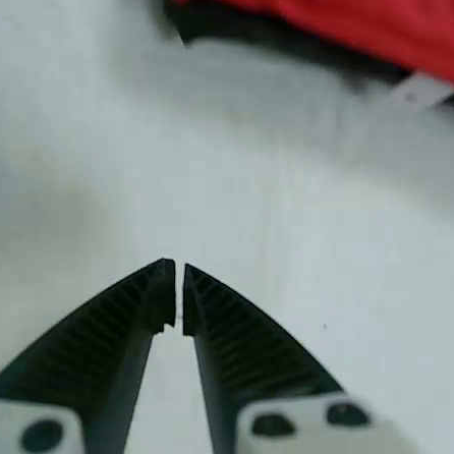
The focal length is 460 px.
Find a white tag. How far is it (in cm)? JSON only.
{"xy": [419, 92], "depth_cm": 15.5}
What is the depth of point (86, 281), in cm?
16.6
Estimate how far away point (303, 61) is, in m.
0.175
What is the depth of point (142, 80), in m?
0.166
